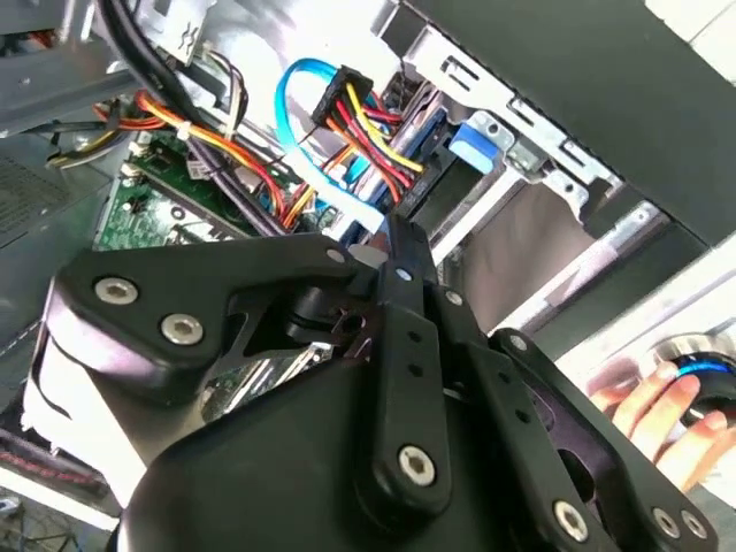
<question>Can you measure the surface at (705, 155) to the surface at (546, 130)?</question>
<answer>Looks like 4.7 centimeters.</answer>
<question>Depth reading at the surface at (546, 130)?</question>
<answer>That's 14.3 centimeters.</answer>
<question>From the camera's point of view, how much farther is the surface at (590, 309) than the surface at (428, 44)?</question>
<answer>Something like 3.5 centimeters.</answer>
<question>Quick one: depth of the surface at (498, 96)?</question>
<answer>13.9 centimeters, roughly.</answer>
